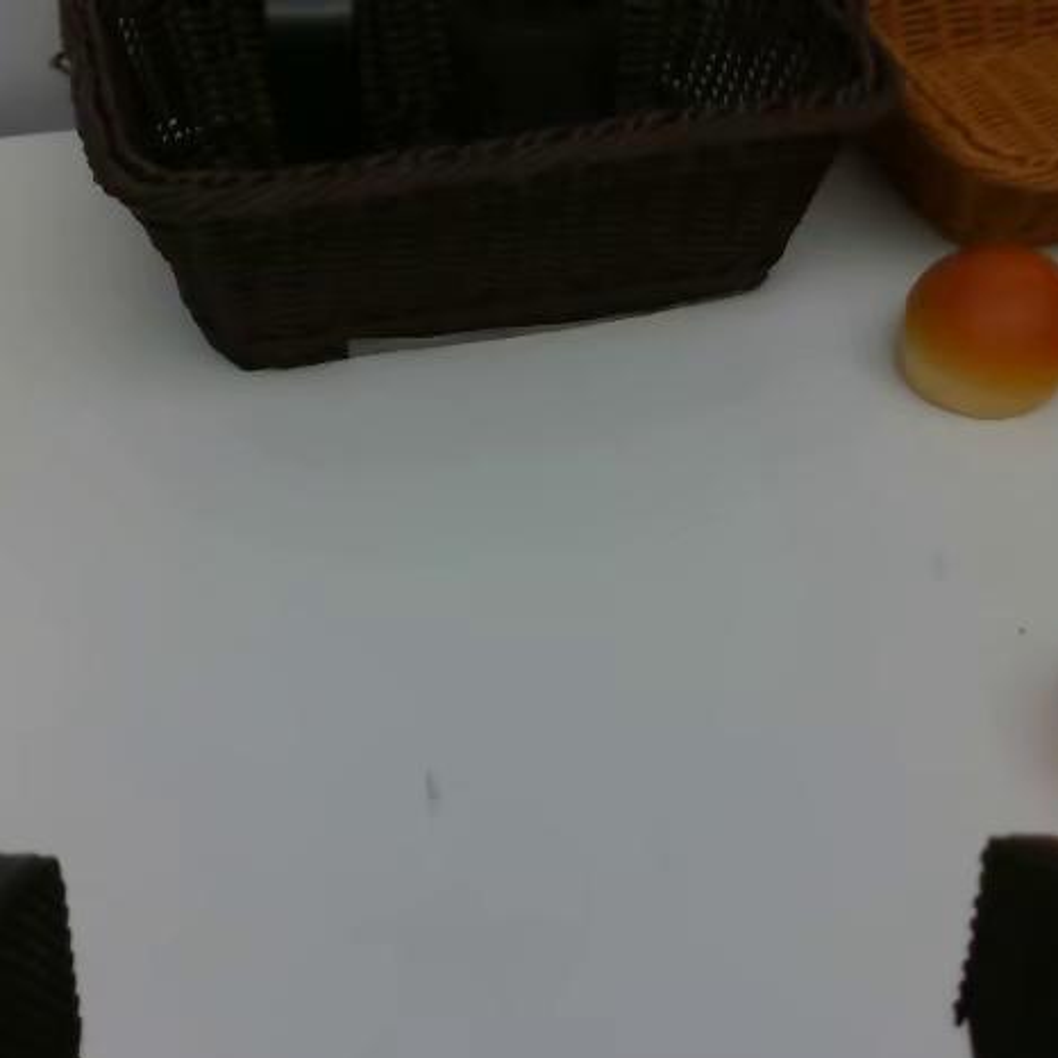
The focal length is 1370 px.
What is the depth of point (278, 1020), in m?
0.376
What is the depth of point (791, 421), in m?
0.528
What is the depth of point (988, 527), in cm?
49.7
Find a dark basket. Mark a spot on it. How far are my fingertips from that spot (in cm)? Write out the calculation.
Where the fingertips would meet: at (519, 889), depth ≈ 12.4 cm
Dark basket: at (668, 203), depth ≈ 50.6 cm
Ahead = object depth − fingertip depth = 50.6 − 12.4 = 38.2 cm
Right of the fingertips ≈ 6.5 cm
Down from the fingertips ≈ -15.8 cm
Straight-line distance = √(ahead² + right² + down²) = √(38.2² + 6.5² + (-15.8)²) = 41.8 cm
